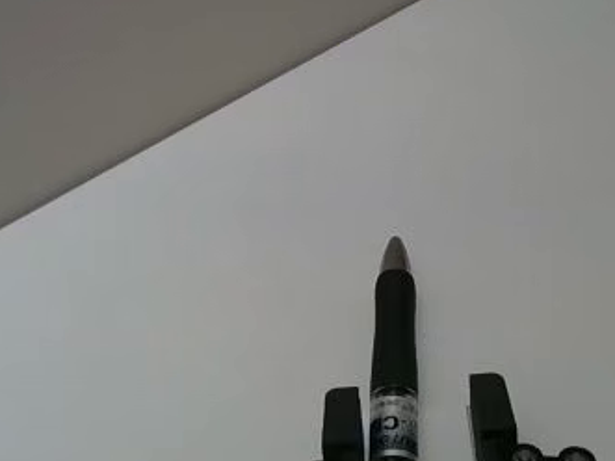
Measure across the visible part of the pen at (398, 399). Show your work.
Real size ~ 1.1 cm
Edges: (370, 399), (417, 399)
Apparent size = 417 - 370 = 47 px
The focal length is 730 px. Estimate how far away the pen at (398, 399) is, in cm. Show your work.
Depth = focal length * real size / apparent size = 730 * 1.1 / 47 = 17.1 cm
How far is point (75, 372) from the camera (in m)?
0.199
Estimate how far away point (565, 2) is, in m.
0.313
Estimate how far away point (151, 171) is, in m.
0.253
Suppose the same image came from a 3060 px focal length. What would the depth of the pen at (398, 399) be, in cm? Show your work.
Depth = focal length * real size / apparent size = 3060 * 1.1 / 47 = 71.6 cm
